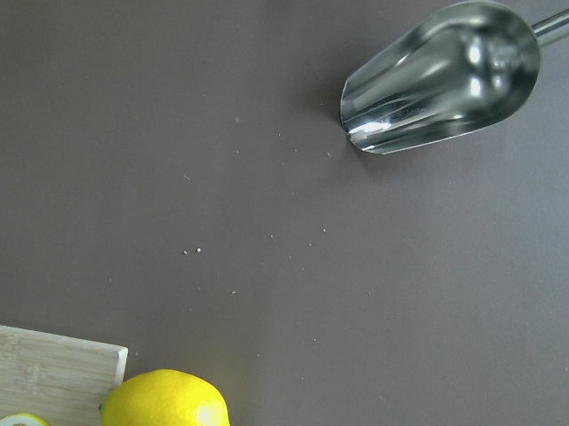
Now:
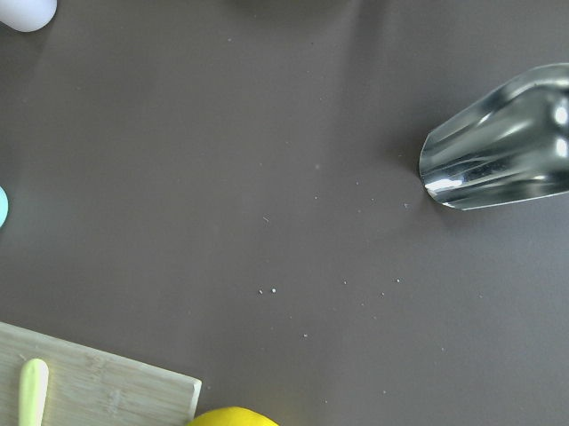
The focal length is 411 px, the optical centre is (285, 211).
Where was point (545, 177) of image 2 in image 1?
[462, 116]
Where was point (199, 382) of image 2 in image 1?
[125, 349]
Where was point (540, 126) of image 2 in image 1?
[456, 66]
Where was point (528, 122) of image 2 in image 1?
[445, 61]
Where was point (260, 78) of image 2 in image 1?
[170, 24]
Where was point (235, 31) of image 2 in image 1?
out of view
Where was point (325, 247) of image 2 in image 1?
[250, 201]
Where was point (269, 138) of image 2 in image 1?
[185, 88]
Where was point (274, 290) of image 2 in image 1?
[199, 250]
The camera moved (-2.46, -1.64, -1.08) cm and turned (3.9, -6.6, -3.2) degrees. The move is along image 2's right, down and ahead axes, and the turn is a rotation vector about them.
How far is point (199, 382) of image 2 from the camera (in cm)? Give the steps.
In image 1: (125, 349)
Lens distortion: small
Corrected for the turn = (125, 349) rotated by (-3.9, 6.6, 3.2) degrees = (166, 367)
Shift in x = 166 - 199 = -33 px
Pixels from centre = 166 - 285 = -119 px
Depth = (focal length * move right - pixels from centre * move ahead) / shift = (411 * (-2.46) - (-119) * (-1.08)) / (-33) = (-1011.06 - 128.52) / (-33) = -1139.58 / (-33) = 34.5 cm
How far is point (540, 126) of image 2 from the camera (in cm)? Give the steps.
In image 1: (456, 66)
Lens distortion: small
Corrected for the turn = (456, 66) rotated by (-3.9, 6.6, 3.2) degrees = (518, 101)
Shift in y = 101 - 126 = -25 px
Pixels from centre = 101 - 211 = -110 px
Depth = (focal length * move down - pixels from centre * move ahead) / shift = (411 * (-1.64) - (-110) * (-1.08)) / (-25) = (-674.04 - 118.8) / (-25) = -792.84 / (-25) = 31.7 cm
